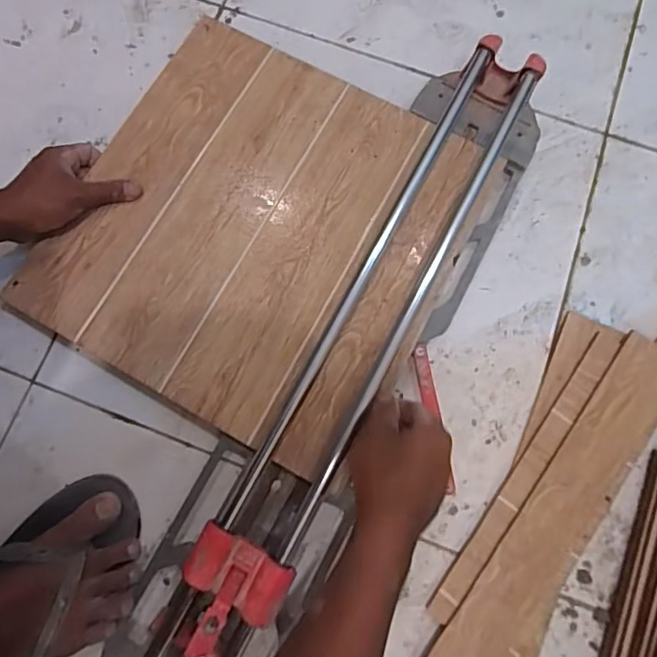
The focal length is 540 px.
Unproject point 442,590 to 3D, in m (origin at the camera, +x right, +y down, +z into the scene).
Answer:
(0.105, 0.238, 0.540)

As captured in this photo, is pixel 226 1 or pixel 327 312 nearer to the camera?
pixel 327 312

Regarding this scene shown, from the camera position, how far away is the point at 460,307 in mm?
582

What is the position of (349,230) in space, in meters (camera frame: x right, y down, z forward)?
(0.022, -0.109, 0.565)

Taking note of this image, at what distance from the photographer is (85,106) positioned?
1.971ft

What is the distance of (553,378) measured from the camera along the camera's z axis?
22.71 inches

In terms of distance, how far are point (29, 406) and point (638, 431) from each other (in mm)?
610

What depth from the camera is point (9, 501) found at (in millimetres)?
533

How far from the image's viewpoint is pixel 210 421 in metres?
0.538

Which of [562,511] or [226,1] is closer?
[562,511]

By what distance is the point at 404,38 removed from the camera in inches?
25.05

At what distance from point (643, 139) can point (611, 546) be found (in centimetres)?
45.2

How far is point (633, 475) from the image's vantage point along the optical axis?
0.565 meters

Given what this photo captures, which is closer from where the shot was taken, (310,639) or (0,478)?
(310,639)

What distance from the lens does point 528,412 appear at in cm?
57.6

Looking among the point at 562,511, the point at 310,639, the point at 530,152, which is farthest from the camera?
the point at 530,152

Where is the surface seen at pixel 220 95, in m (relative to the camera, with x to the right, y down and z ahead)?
(-0.125, -0.272, 0.587)

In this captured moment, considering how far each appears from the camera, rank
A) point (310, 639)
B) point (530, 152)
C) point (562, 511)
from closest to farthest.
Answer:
point (310, 639), point (562, 511), point (530, 152)

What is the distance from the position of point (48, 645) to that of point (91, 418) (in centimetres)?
19.1

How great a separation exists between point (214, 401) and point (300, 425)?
0.285 ft

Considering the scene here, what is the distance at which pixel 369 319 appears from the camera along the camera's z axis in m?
0.552

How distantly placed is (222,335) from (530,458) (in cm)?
32.9

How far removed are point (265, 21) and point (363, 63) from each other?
13.5cm
